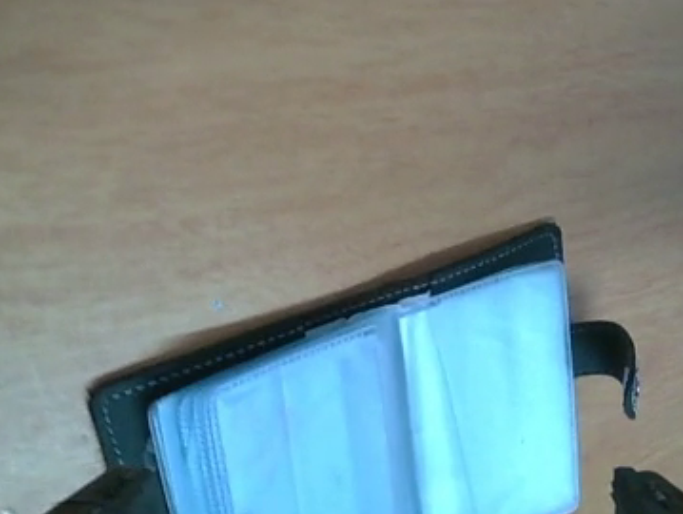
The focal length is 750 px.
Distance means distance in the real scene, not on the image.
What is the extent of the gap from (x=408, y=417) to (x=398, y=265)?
0.152 ft

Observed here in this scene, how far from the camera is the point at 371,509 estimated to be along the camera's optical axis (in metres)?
0.223

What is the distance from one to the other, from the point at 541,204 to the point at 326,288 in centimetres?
8.4

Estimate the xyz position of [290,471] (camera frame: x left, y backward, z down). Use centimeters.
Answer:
(1.4, -20.2, 5.8)

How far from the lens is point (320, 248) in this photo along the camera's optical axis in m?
0.205

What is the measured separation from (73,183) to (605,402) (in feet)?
0.712

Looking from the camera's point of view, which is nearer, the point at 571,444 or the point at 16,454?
the point at 16,454

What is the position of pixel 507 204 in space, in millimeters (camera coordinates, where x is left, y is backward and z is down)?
(-53, -237, -17)

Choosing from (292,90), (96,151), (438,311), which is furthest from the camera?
(438,311)

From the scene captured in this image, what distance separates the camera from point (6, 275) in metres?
0.166

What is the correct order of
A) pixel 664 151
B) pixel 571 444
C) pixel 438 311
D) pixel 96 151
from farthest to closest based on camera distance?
pixel 664 151
pixel 571 444
pixel 438 311
pixel 96 151

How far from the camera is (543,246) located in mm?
243

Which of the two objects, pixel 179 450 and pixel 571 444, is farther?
pixel 571 444

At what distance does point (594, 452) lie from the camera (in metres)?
0.293

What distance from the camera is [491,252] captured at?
23.4 centimetres

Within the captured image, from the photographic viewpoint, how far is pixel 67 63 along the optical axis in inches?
6.37

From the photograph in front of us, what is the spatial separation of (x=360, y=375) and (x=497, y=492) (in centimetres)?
7.6

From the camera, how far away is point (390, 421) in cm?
21.9

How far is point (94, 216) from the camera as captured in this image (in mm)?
172

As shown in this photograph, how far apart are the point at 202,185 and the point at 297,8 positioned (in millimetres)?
50

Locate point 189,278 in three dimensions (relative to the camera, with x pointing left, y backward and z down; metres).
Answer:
(0.038, -0.188, 0.005)

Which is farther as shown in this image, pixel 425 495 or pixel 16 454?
pixel 425 495

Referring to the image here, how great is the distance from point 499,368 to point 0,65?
0.532 ft
